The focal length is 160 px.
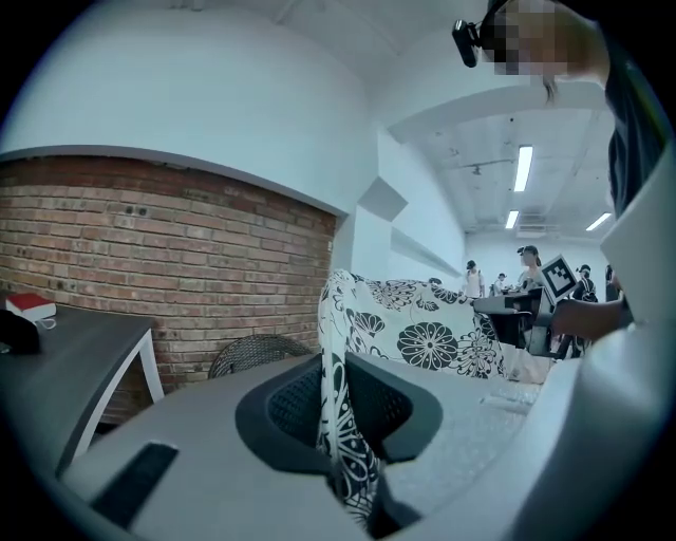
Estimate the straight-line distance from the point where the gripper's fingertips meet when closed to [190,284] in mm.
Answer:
830

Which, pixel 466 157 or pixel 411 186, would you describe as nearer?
pixel 411 186

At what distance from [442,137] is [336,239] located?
8.016ft

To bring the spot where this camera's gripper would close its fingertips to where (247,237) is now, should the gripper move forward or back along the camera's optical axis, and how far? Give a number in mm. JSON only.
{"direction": "forward", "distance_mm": 636}

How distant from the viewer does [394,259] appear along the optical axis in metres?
1.72

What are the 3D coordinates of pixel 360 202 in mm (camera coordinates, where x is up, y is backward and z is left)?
(453, -994, -137)

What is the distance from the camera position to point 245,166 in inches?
23.06

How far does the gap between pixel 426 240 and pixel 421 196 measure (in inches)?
23.04

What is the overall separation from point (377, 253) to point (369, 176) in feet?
1.72

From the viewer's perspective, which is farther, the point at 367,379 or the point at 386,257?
the point at 386,257

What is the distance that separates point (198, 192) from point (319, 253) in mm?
766

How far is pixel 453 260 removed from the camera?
10.169ft

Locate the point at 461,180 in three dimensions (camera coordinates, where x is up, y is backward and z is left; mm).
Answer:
(1819, -2479, -2412)

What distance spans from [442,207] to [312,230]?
266.9cm

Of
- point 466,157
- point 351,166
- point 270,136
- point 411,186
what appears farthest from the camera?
point 466,157

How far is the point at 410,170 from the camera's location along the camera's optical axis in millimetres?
1612

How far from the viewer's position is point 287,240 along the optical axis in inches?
35.35

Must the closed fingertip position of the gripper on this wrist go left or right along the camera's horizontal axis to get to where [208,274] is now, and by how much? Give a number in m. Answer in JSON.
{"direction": "left", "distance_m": 0.625}

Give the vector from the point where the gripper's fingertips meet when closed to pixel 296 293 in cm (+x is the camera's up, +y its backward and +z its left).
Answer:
(-8.1, -83.9, 27.3)

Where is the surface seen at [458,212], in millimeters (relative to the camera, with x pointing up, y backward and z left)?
(1540, -3504, -3133)

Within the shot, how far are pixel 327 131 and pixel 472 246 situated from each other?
4853 mm

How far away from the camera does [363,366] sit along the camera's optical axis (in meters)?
0.09

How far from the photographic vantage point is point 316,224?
3.360 ft

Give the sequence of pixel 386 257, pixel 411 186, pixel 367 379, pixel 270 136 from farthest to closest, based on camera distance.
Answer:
pixel 411 186 → pixel 386 257 → pixel 270 136 → pixel 367 379

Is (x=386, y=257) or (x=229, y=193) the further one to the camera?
(x=386, y=257)

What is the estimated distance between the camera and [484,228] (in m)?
3.54

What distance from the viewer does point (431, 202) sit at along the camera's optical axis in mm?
2090
